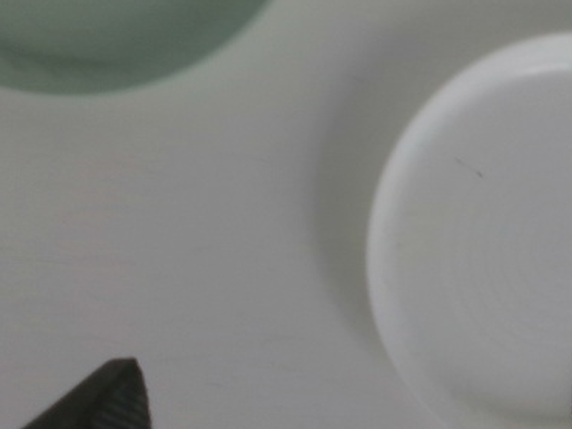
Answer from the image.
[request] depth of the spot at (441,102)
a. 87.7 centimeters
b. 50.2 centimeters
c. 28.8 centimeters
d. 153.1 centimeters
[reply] c.
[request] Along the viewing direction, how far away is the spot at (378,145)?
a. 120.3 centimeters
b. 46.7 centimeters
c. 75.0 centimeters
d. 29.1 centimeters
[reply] d.
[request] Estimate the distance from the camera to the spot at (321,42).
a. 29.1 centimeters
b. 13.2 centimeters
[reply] a.
